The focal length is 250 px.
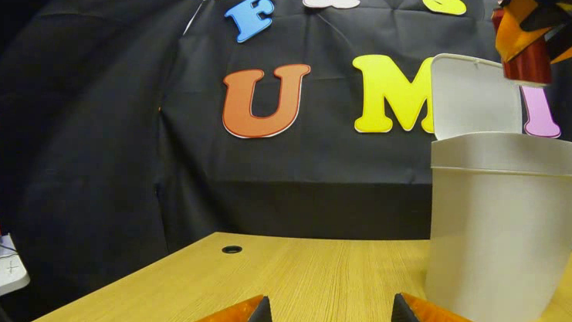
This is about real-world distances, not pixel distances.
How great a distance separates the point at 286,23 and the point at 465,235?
0.935 meters

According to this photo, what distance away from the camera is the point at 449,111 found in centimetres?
32.9

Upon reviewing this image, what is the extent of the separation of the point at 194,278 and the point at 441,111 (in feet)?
1.814

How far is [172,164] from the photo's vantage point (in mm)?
782

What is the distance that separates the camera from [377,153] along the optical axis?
0.648m

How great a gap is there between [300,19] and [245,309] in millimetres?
982

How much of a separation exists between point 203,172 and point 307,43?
0.589m

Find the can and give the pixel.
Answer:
(527, 66)

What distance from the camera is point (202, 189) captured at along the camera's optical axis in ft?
2.495

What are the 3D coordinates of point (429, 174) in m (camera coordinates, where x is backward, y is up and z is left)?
(-0.601, -0.030, -0.395)

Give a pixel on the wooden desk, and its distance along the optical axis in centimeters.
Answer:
(322, 279), 38.8 centimeters

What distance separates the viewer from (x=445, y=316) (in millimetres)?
82

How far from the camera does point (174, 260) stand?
0.491 meters

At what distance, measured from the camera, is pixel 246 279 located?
398mm

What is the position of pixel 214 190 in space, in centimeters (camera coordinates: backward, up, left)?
(-74.1, -9.5, 22.3)

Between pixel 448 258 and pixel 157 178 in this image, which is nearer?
pixel 448 258

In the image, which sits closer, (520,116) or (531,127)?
(520,116)

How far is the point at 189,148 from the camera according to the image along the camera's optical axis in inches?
30.26

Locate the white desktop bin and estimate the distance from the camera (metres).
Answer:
[503, 225], 0.160 metres

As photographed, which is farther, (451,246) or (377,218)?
(377,218)
